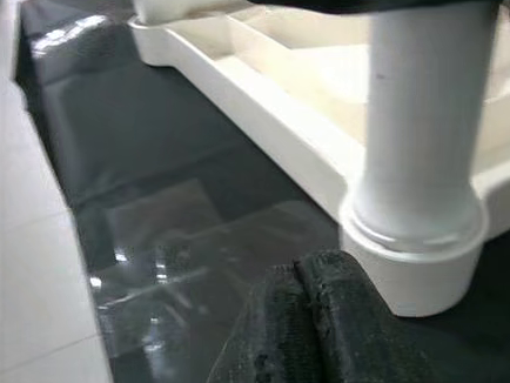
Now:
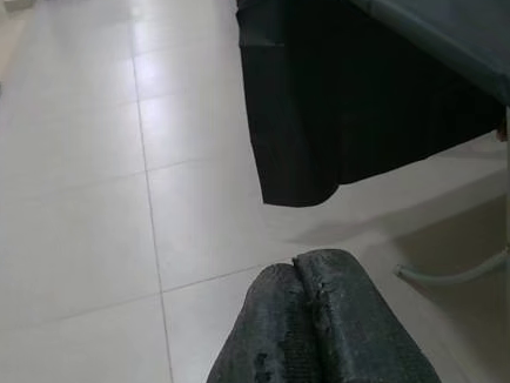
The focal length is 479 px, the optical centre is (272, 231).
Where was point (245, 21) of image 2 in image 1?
[26, 86]
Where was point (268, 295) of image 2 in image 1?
on the gripper
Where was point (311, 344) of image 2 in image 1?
on the gripper
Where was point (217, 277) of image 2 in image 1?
[68, 347]
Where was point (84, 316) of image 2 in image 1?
out of view
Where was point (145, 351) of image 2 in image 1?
out of view
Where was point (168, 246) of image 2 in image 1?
[18, 316]
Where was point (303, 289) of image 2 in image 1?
on the gripper
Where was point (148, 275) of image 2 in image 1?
out of view
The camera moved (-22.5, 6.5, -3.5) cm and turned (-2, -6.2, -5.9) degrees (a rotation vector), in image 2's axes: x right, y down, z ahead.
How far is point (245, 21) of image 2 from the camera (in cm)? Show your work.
Match in image 1: (26, 86)
Lens distortion: small
With the camera's turn undone = (26, 86) rotated by (2, 6.2, 5.9) degrees = (102, 54)
Parallax in x = 102 - 245 = -143 px
Pixels from centre = 102 - 272 = -170 px
Depth = (focal length × move right - pixels from centre × move ahead) / parallax = (479 × (-22.5) - (-170) × (-3.5)) / (-143) = (-10777.5 - 595) / (-143) = -11372.5 / (-143) = 79.5 cm
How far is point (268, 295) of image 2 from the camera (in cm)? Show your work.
Match in image 1: it moves with the camera, so can't triangulate
Estimated depth ≈ 7.9 cm
